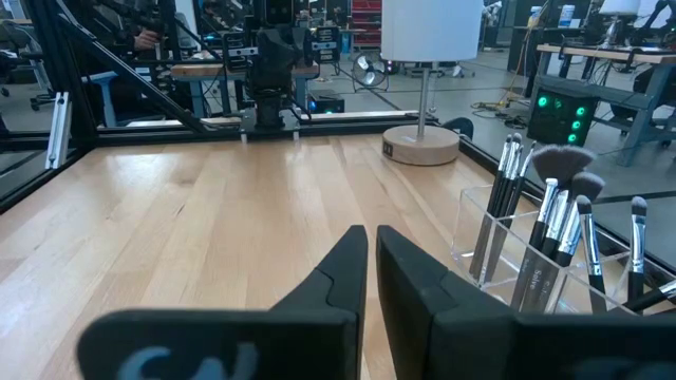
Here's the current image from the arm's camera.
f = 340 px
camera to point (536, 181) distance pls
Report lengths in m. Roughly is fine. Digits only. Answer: 0.5
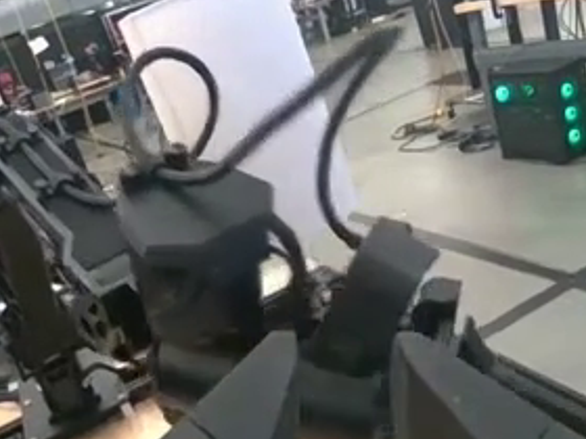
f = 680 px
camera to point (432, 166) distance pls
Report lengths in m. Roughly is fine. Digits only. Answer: 3.9
